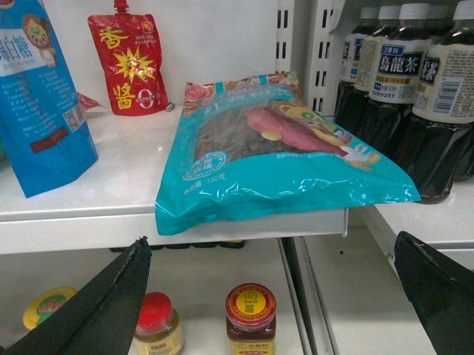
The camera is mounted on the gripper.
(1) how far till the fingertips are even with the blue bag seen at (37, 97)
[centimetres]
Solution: 19.5
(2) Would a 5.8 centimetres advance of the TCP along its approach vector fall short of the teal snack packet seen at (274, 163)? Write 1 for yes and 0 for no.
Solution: 1
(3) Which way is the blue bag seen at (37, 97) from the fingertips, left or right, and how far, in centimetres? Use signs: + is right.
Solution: -19.3
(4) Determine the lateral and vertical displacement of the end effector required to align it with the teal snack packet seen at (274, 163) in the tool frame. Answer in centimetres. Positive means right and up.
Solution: 1.8, -3.9
